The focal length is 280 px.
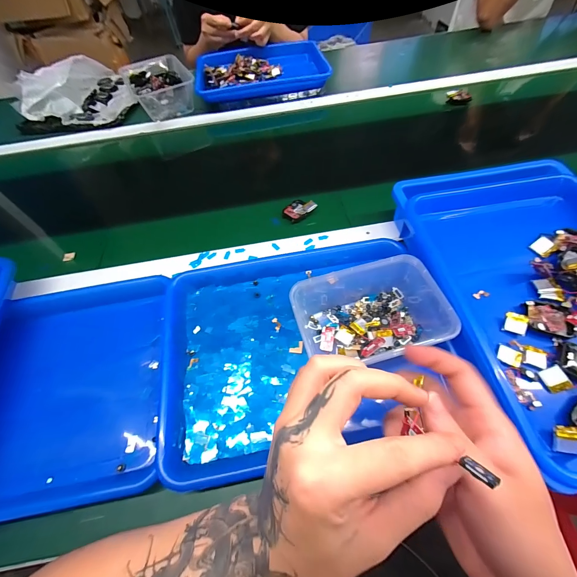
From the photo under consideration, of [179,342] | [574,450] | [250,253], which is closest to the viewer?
[574,450]

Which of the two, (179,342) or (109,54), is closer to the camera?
(179,342)

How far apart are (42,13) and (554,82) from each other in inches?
84.98

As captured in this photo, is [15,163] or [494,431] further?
[15,163]

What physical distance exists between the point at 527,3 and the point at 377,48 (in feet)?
2.834

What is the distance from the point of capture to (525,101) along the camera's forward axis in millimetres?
1021

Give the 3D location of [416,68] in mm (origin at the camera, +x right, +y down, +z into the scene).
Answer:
(680, -1169, 1464)

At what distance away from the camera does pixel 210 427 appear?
29.8 centimetres

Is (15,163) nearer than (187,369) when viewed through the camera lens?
No

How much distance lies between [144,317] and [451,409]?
1.380ft

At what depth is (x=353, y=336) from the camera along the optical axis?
339 millimetres

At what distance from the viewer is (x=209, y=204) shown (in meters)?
1.193

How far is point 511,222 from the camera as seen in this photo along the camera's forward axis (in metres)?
0.368

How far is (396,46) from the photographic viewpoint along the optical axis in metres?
1.478

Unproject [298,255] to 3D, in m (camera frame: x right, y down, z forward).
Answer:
(0.015, -0.048, 0.396)

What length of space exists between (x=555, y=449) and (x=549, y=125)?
128.9 cm

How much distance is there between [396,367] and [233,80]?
0.766 m

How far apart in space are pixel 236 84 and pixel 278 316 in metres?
0.637

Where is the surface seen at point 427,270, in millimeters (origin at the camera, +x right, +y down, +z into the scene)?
(162, -21, 322)

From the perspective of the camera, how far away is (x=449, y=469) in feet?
0.454

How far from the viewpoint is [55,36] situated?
1.337 metres

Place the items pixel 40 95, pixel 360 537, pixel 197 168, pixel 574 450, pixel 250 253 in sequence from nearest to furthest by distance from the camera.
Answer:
pixel 360 537 < pixel 574 450 < pixel 250 253 < pixel 40 95 < pixel 197 168

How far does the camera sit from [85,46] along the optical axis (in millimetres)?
1401
